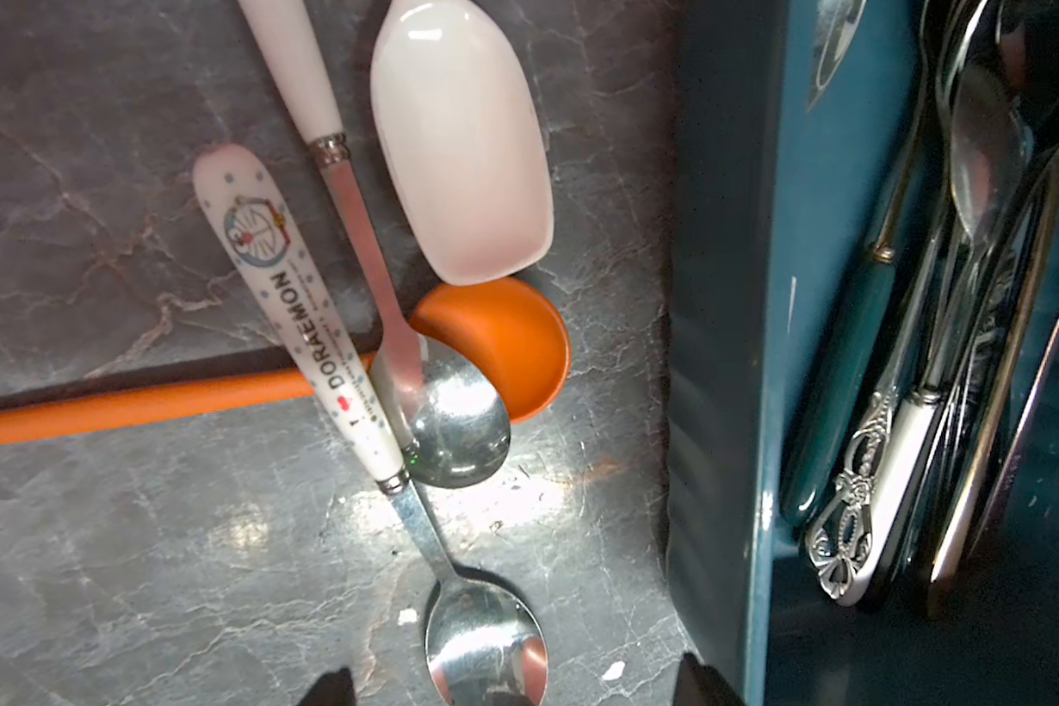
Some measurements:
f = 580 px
### If this photo were flipped vertically, top to bottom, would the teal handle at x=860, y=314 be on the left or right side of the white handle at x=245, y=210?
Right

### In a photo editor, should I drag the white spoon at x=458, y=127 right or left to bring it horizontally closer to the white handle at x=245, y=210?
Left

### If a depth image from this camera shows near things brighter, would the teal handle at x=860, y=314 appear darker than the white handle at x=245, y=210?
Yes

### Which would a lidar pulse from the camera bounce back from sooner: the white handle at x=245, y=210 or the teal handle at x=860, y=314?
The white handle

### Poking the teal handle at x=860, y=314 so it moves away from the image's vertical centre line: right or left side?
Left

### With y pointing up, when moving the mouse from the teal handle at x=860, y=314 to the white spoon at x=458, y=127, is the vertical offset positive or negative?
Positive

